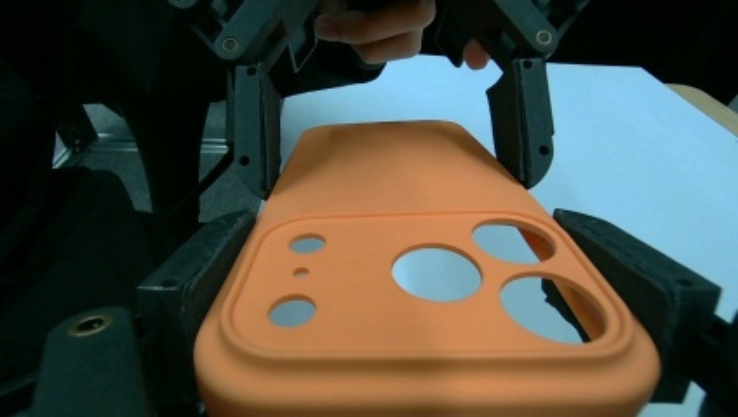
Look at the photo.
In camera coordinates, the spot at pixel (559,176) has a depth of 34 centimeters.
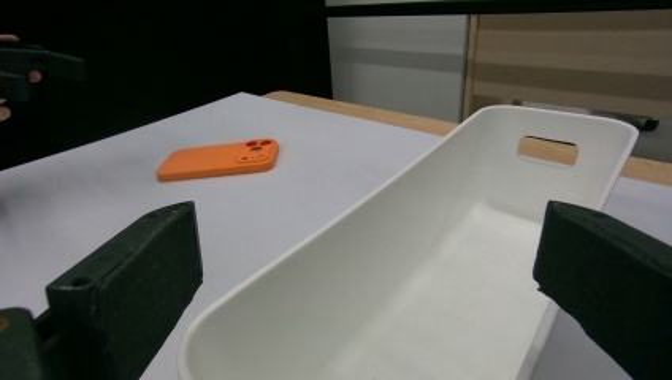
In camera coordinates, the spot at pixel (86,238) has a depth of 34 centimeters.
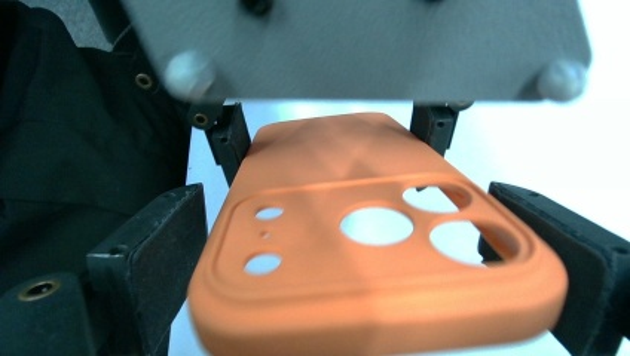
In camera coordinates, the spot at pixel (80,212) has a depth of 22 centimeters.
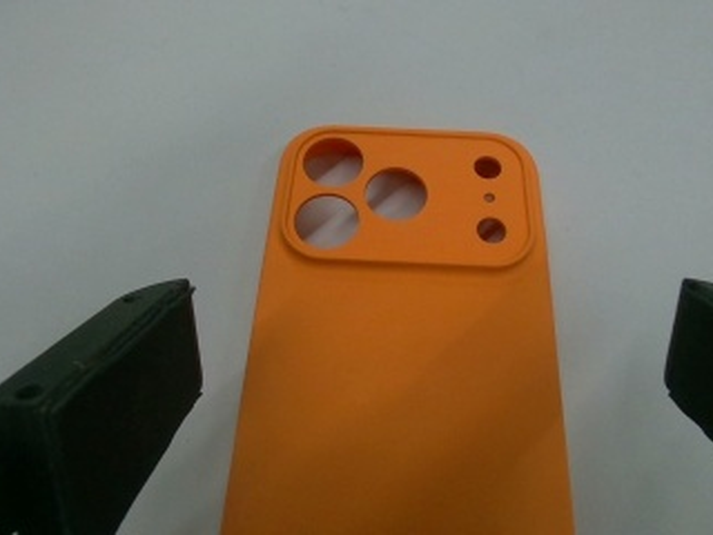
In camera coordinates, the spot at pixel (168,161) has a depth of 16 centimeters.
